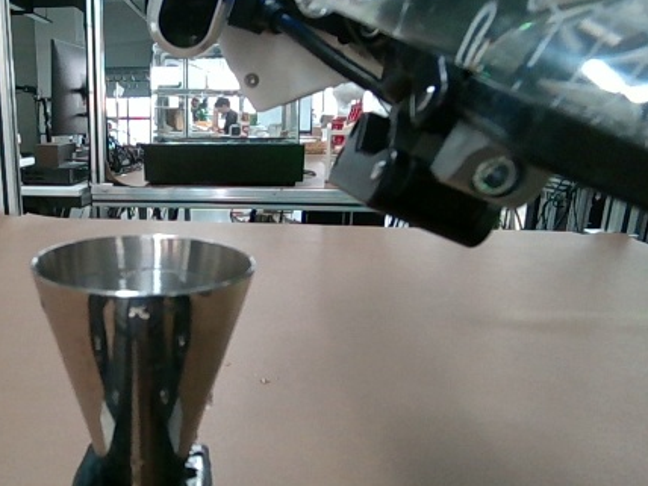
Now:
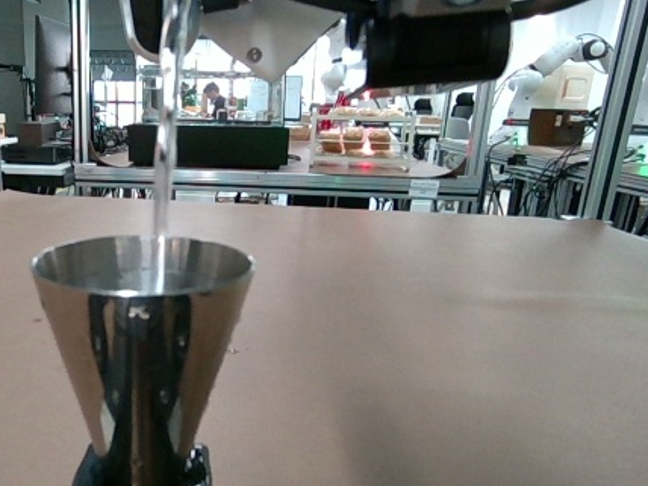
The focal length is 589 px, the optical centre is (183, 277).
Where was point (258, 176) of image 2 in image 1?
[273, 193]
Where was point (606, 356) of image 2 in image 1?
[637, 378]
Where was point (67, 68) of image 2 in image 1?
[82, 90]
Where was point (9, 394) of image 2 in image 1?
[44, 427]
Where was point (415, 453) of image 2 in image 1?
[450, 484]
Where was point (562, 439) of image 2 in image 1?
[598, 468]
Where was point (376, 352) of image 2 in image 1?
[403, 377]
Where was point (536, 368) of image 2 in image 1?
[566, 392]
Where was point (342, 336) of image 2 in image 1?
[369, 362]
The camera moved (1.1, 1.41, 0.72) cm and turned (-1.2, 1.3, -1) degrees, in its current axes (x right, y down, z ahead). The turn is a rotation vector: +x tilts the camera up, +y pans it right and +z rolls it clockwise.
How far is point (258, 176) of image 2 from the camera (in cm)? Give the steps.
Same point in image 1: (273, 193)
Lens distortion: small
With the camera's turn undone = (273, 193) rotated by (1.2, -1.3, 1) degrees = (261, 182)
Shift in y = 182 - 176 = 6 px, too small to triangulate
Depth ≈ 170.4 cm
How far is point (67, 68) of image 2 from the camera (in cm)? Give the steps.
Same point in image 1: (82, 90)
Lens distortion: small
With the camera's turn undone = (82, 90) rotated by (1.2, -1.3, 1) degrees = (71, 74)
Shift in y = 74 - 68 = 6 px, too small to triangulate
Depth ≈ 204.1 cm
